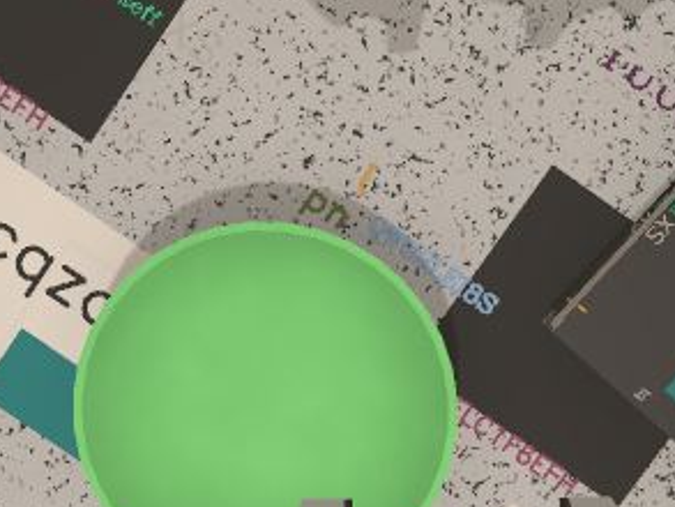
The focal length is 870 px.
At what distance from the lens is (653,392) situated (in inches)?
11.86

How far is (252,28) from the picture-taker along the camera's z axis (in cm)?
31.0

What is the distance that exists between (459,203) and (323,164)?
5.1cm

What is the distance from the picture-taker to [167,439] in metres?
0.32

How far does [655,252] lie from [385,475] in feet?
0.40

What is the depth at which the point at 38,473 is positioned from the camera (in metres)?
0.33

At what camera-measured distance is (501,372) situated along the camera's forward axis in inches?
12.60

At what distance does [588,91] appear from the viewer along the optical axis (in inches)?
12.14

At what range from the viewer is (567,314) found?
300 mm

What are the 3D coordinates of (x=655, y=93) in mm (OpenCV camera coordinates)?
(113, -57, 308)

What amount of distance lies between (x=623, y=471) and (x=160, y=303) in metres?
0.18

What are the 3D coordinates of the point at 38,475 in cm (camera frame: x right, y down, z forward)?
(-11.2, 8.3, 33.0)

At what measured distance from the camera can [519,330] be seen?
31.8 cm
